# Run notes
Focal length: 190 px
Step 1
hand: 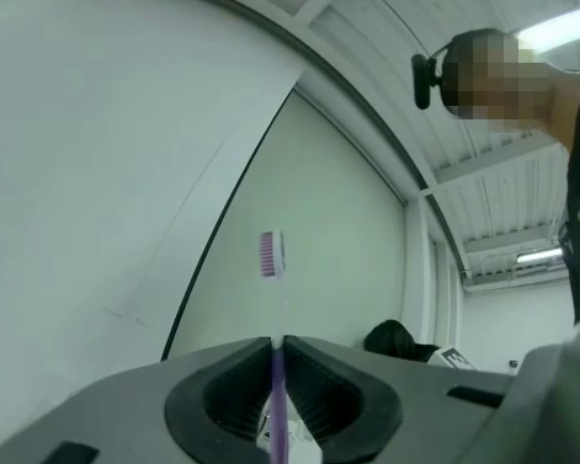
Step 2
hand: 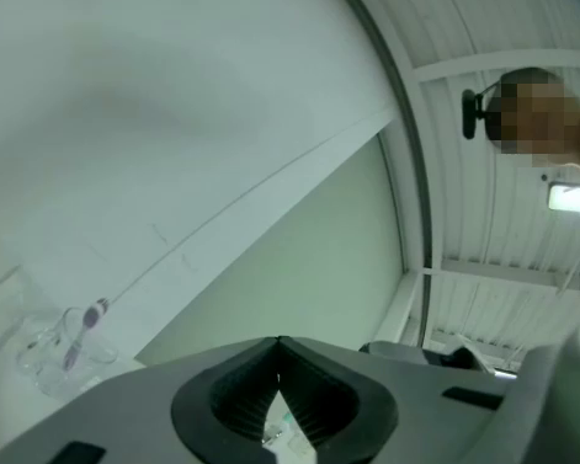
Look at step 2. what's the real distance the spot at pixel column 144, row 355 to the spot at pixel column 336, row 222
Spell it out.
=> Ninety-three centimetres
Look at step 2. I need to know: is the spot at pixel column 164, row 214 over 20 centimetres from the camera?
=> Yep
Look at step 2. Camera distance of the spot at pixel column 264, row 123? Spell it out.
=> Forty-one centimetres
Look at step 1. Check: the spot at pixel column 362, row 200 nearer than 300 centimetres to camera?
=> Yep
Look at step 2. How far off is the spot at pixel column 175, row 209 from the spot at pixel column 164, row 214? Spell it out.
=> Two centimetres
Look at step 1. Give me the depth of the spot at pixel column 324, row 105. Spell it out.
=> One hundred twenty-four centimetres
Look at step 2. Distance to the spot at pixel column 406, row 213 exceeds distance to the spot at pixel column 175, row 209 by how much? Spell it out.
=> One hundred twenty-six centimetres
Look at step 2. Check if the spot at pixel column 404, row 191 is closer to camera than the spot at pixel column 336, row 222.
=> Nope
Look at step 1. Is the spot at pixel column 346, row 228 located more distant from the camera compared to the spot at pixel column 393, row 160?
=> Nope
